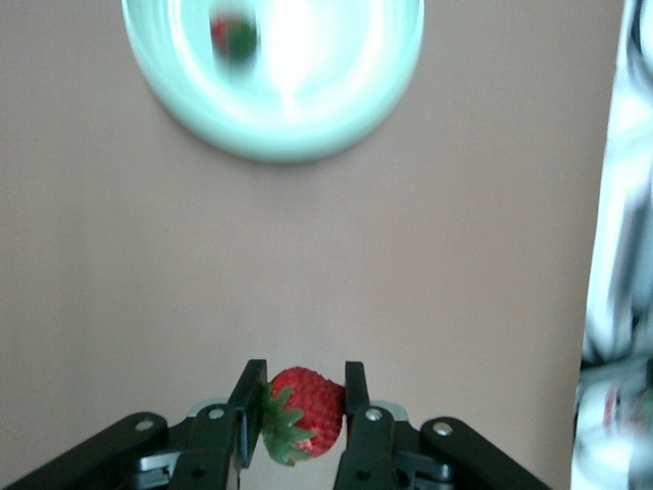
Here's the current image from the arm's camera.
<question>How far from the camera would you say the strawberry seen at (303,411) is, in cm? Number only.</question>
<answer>12.7</answer>
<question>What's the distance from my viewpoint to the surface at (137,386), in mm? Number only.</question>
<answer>300</answer>
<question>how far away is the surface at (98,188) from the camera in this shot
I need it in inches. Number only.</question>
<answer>11.1</answer>
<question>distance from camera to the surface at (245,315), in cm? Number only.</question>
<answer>30.5</answer>
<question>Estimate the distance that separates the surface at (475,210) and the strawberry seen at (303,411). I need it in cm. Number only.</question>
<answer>24.3</answer>
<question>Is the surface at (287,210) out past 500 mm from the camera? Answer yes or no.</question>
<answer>no</answer>
